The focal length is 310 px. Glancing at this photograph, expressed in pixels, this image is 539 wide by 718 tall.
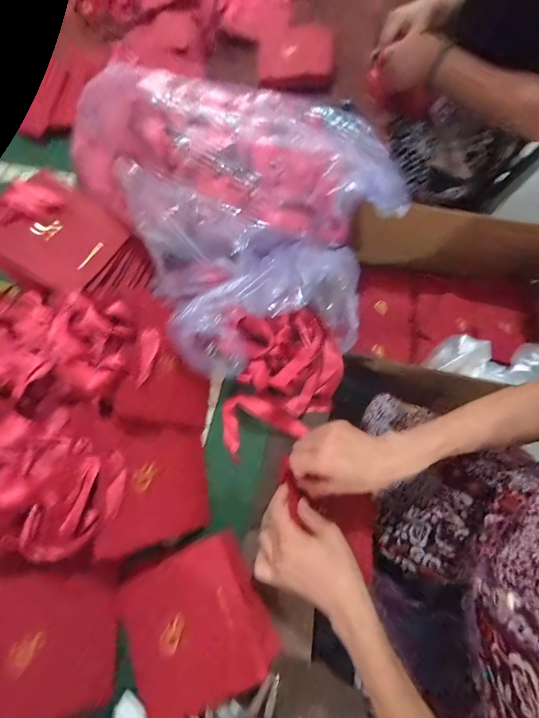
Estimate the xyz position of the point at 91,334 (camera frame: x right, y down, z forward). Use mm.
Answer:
(-196, -27, 347)

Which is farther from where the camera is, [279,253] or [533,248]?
[533,248]

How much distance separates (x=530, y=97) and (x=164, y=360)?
855mm

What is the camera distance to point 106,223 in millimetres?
446

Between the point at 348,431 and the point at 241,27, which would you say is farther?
the point at 241,27

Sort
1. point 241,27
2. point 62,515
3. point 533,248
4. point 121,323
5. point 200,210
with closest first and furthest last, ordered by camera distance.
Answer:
1. point 62,515
2. point 121,323
3. point 200,210
4. point 533,248
5. point 241,27

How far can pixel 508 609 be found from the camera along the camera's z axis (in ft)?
0.83

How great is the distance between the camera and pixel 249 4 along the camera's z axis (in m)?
0.73

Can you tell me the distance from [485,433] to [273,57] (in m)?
1.00

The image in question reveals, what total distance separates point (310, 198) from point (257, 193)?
0.262ft

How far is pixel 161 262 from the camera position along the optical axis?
43.1cm

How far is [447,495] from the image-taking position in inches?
16.47

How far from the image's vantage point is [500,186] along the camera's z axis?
813 mm

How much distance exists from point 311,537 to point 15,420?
34.0cm

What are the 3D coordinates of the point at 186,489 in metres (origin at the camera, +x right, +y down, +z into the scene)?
(-0.107, 0.169, 0.406)

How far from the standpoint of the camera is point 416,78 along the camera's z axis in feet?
2.25

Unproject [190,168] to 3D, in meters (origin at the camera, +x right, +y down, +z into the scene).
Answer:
(-0.099, -0.239, 0.394)

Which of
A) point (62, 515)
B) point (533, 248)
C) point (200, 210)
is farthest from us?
point (533, 248)

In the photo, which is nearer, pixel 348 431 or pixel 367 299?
pixel 348 431

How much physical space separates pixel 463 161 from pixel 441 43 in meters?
0.22

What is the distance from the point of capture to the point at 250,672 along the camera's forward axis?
331 millimetres

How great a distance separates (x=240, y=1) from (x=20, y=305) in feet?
2.83

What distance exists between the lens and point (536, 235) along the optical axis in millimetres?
655
